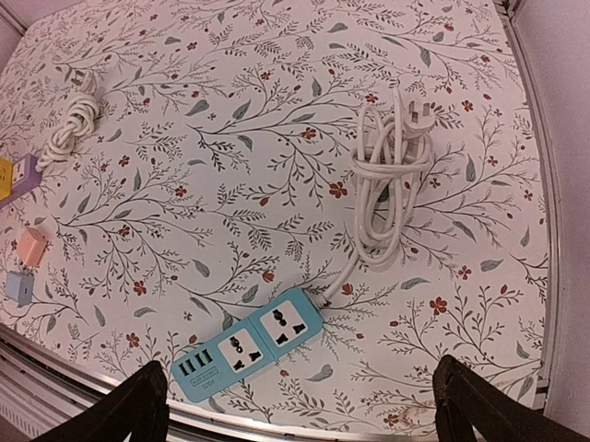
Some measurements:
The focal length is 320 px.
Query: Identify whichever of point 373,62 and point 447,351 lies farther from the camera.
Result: point 373,62
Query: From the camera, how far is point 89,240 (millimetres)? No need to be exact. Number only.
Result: 349
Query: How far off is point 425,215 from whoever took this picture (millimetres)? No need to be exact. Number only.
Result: 317
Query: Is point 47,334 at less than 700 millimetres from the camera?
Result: yes
